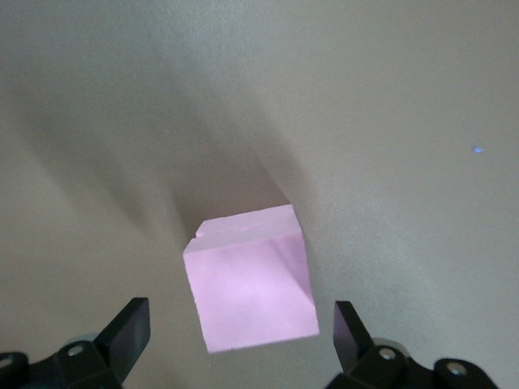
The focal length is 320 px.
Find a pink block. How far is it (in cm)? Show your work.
Pixel: (246, 258)
Endpoints: (192, 290), (307, 268)
Size in the image = sqrt((307 - 192)^2 + (290 - 268)^2) = 117 px
Real size ≈ 6.0 cm
Depth = focal length * real size / size in the image = 320 * 6.0 / 117 = 16.4 cm
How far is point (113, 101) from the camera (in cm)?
20.1
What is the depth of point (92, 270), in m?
0.226
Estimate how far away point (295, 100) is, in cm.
19.8
